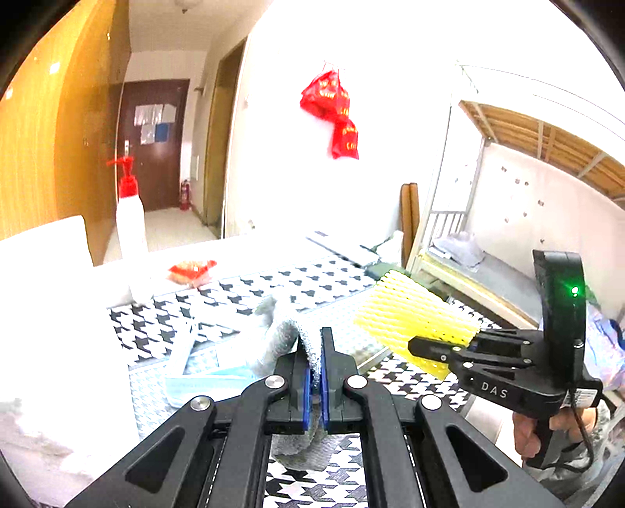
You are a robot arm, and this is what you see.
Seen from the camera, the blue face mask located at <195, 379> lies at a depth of 16.0 centimetres.
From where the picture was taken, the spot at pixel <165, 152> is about 271.7 centimetres away.
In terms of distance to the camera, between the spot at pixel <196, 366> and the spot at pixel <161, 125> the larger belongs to the spot at pixel <161, 125>.
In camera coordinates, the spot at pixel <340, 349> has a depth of 27.6 centimetres.
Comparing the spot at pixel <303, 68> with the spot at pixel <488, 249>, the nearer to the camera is the spot at pixel <303, 68>.
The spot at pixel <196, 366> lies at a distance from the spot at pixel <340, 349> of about 16.6 centimetres.
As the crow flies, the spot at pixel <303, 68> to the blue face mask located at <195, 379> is 152.6 centimetres.
